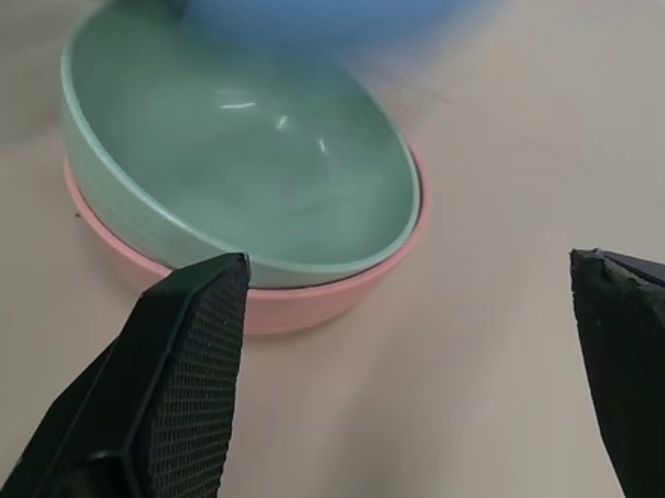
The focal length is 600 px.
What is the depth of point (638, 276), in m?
0.080
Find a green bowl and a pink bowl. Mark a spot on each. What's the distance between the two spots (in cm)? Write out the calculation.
Green bowl: pixel (241, 161), depth ~ 26.4 cm
Pink bowl: pixel (287, 305), depth ~ 18.2 cm
Offset in the image plane ~ 5.8 cm
Depth offset = 26.4 - 18.2 = 8.2 cm
Total distance = sqrt(offset in the image plane**2 + depth offset**2) = sqrt(5.8**2 + 8.2**2) = 10.0 cm
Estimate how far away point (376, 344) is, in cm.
23.6
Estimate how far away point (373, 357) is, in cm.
23.2
